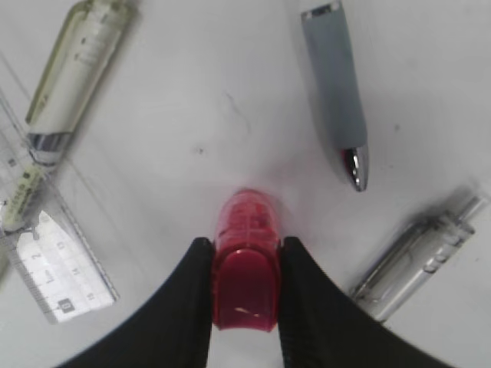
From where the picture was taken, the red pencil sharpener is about 100mm away.
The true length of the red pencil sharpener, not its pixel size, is 45mm.
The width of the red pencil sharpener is 18mm.
